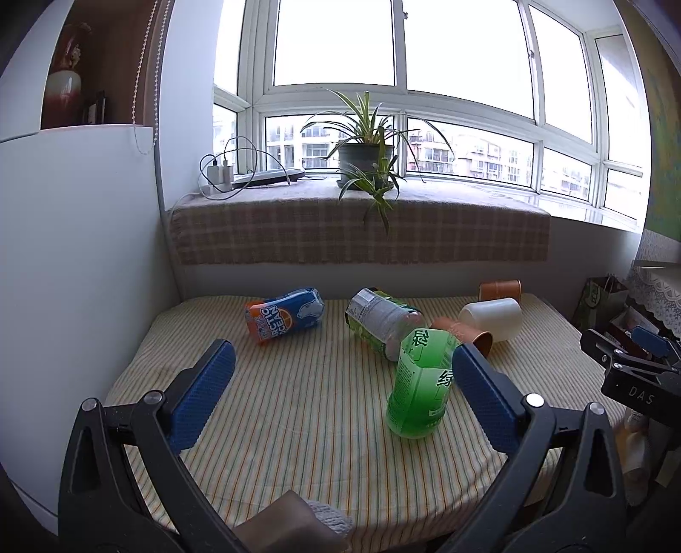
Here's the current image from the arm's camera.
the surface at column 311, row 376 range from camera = 35.2 centimetres
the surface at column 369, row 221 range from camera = 52.9 centimetres
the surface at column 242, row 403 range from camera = 29.3 centimetres
